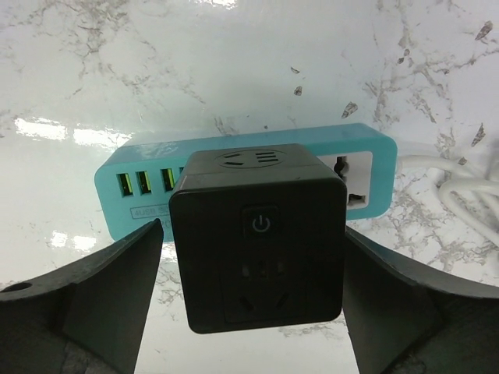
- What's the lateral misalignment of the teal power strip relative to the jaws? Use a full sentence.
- The TCP must translate sideways to align with the teal power strip, by 2.1 inches to the left.
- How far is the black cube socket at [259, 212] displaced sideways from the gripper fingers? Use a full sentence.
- The lateral offset of the black cube socket from the gripper fingertips is 0.2 inches to the right.
